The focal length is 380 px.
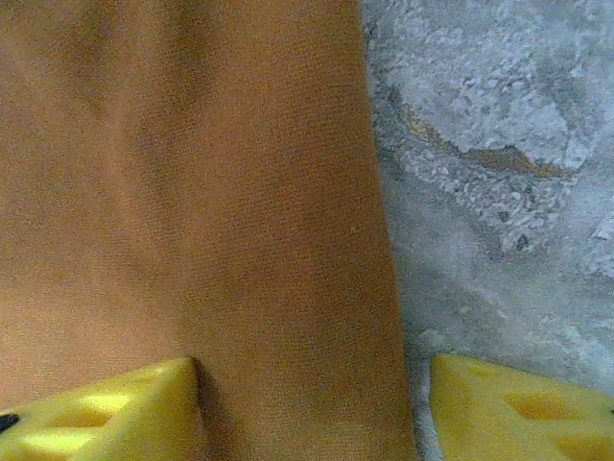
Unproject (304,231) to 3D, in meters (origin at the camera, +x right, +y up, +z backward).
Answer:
(-0.001, 0.000, -0.078)

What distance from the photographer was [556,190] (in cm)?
7.4

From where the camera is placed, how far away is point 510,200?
77 mm

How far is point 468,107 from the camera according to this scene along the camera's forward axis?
0.250ft

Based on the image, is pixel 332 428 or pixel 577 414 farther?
pixel 332 428

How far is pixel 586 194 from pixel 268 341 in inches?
2.81

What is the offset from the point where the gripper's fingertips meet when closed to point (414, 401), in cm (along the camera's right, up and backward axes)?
(2.7, -0.9, -0.4)

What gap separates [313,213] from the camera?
0.077 metres

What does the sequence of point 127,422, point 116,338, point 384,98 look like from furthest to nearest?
point 116,338, point 384,98, point 127,422

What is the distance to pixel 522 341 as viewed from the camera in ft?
0.273

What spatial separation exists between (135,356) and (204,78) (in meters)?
0.077

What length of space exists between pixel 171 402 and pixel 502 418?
2.44 inches

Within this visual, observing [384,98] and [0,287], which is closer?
[384,98]

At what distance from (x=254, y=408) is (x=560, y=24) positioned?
0.100 metres

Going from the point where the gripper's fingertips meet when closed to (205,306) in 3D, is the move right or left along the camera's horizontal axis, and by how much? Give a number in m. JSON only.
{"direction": "left", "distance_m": 0.025}

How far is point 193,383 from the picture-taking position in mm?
89

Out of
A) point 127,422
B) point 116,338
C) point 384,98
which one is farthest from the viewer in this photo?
point 116,338

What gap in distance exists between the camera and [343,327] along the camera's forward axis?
80mm

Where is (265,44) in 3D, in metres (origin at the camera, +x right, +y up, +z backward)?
(-0.009, 0.037, -0.074)

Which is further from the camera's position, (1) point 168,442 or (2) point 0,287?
(2) point 0,287

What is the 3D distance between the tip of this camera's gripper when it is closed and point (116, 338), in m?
0.057

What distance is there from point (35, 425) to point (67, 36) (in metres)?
0.090

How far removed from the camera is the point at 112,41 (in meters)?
0.090

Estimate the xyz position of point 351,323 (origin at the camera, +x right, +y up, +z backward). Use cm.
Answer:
(0.9, -2.0, -8.0)

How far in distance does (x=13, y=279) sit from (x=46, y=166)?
0.129ft

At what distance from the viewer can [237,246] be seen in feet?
0.271

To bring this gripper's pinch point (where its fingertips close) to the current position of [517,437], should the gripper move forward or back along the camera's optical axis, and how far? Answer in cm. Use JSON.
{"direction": "back", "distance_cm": 3.7}
